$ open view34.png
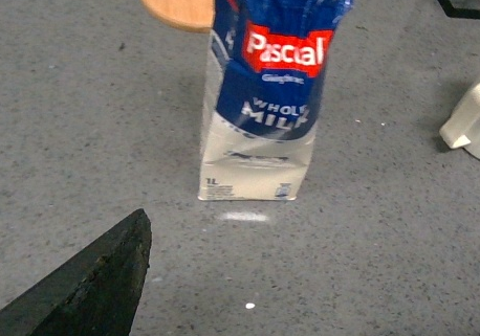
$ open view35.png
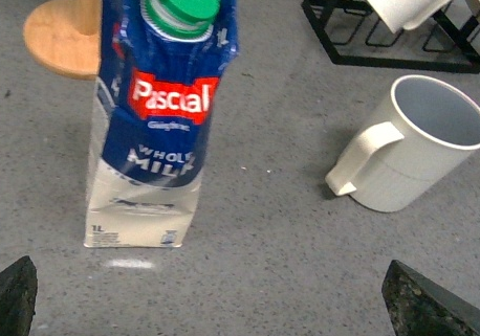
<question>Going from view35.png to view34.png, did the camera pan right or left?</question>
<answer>Left.</answer>
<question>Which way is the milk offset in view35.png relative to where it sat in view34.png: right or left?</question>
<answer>Left.</answer>
